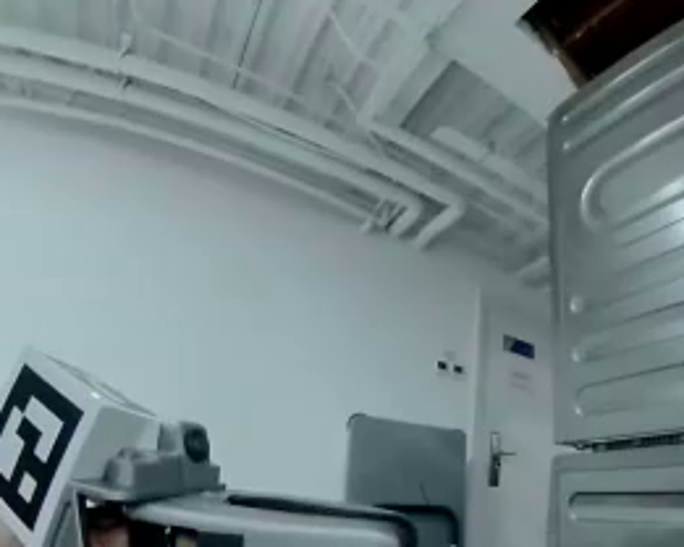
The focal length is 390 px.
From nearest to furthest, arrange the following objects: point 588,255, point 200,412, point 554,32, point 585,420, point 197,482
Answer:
point 197,482, point 585,420, point 588,255, point 554,32, point 200,412

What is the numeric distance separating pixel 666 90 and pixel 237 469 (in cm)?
203.7

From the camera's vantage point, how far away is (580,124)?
2.592ft

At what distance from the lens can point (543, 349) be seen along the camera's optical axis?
2.541 meters

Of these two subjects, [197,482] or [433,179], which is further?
[433,179]

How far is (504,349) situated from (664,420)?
2.180m

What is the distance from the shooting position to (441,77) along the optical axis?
1.900 m

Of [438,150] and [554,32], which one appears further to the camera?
[438,150]

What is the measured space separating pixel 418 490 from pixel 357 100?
199.4 cm

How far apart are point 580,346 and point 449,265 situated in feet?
6.695

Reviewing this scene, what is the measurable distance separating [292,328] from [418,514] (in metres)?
1.115

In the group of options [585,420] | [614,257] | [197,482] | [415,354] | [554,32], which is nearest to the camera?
[197,482]

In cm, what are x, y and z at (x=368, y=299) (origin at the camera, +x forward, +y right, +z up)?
(229.8, 14.2, -14.4)

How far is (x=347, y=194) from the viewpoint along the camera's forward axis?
2466 millimetres

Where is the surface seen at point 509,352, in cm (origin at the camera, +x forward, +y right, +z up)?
(244.6, 109.2, -50.1)

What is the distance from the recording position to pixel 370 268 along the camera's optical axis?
239.0cm

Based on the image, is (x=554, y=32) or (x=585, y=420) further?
(x=554, y=32)

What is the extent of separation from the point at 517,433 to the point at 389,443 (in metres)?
1.034

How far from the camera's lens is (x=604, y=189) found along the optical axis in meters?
0.648

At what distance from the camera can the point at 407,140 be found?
6.296 feet

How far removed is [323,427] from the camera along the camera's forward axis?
6.345 feet

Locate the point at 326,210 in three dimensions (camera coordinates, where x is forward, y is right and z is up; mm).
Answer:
(2469, -96, 365)

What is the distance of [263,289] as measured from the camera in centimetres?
215.3
